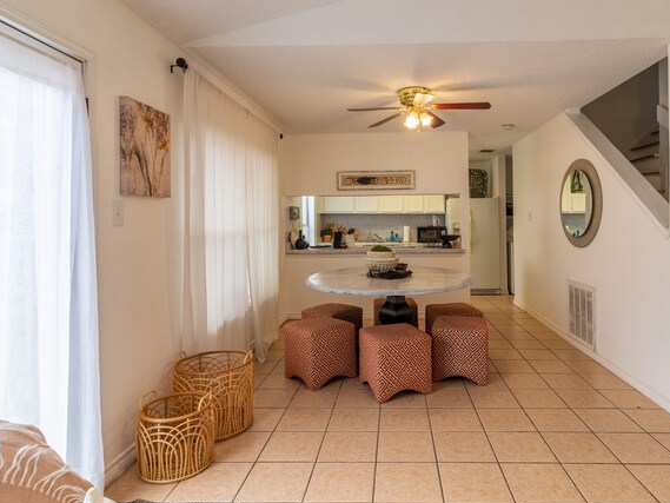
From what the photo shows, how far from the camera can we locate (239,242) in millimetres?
3343

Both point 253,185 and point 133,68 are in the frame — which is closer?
point 133,68

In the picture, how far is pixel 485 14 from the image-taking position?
2413mm

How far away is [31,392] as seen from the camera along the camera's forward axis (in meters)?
1.56

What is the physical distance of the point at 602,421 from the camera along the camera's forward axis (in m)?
2.39

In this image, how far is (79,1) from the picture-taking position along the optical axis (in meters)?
1.78

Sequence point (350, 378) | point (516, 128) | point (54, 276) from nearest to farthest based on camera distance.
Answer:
point (54, 276)
point (350, 378)
point (516, 128)

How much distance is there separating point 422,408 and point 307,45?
245 cm

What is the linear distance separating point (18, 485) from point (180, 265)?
186 cm

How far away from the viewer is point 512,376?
3.12 metres

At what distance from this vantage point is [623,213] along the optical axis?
9.81 feet

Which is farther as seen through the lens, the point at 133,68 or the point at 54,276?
the point at 133,68

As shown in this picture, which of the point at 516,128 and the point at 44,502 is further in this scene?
the point at 516,128

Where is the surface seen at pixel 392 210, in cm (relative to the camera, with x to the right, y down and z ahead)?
(86, -61, 585)

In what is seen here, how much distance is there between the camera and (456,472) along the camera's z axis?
194 cm

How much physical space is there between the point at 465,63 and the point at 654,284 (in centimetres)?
198

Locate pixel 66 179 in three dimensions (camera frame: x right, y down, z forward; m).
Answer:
(-1.13, -0.30, 1.72)

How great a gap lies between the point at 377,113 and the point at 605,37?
6.82 feet

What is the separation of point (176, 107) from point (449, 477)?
2592 mm

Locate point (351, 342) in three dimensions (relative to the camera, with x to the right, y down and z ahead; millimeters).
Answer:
(133, 707, 3140)

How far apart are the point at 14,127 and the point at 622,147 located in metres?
5.50

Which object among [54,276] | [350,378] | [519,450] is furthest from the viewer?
[350,378]

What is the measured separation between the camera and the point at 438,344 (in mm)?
3025
